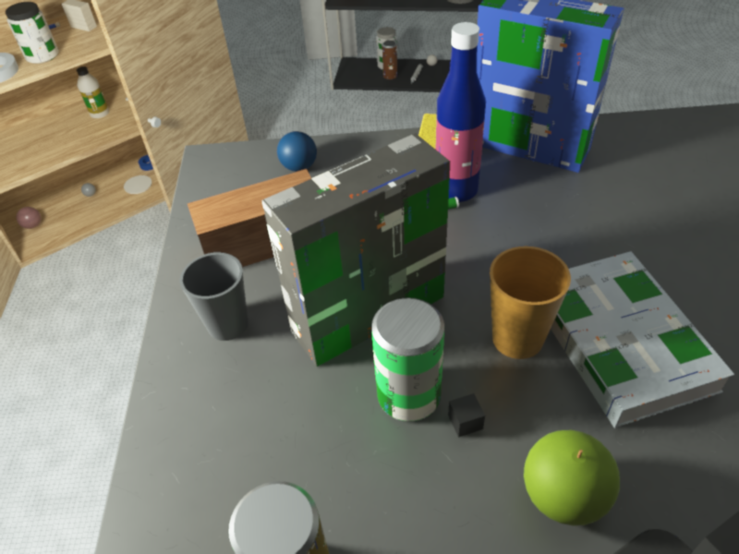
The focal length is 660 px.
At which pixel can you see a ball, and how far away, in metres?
[296,150], 0.907 metres

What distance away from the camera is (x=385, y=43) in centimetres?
236.0

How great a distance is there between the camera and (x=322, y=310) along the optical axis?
65.9cm

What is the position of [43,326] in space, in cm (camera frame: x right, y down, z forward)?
(-86.2, 13.1, 173.7)

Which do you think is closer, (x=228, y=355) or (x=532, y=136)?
(x=228, y=355)

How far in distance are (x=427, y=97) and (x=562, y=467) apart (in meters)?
2.000

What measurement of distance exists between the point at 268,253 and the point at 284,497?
393mm

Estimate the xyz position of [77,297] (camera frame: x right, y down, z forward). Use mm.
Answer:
(-803, 57, 1800)

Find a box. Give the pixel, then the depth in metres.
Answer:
(544,76), 0.839 metres

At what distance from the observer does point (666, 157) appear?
3.042ft

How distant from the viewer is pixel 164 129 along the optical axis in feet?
5.732

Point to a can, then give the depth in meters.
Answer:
[408,358], 0.580 meters

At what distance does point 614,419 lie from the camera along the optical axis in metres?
0.643

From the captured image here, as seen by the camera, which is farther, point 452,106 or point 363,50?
point 363,50

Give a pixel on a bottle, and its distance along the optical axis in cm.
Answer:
(462,114), 78.4 cm

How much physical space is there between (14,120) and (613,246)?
69.72 inches

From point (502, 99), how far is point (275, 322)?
0.434m

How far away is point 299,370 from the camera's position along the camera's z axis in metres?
0.714

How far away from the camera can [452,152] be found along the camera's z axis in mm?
828

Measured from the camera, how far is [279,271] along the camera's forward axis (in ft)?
2.191
